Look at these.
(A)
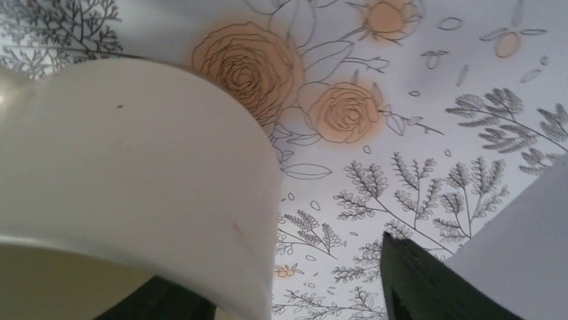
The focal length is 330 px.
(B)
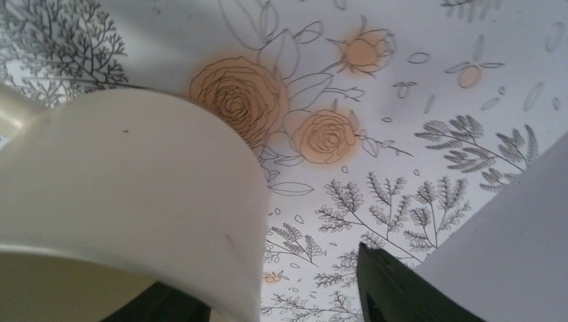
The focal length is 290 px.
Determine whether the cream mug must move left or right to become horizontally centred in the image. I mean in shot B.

Right

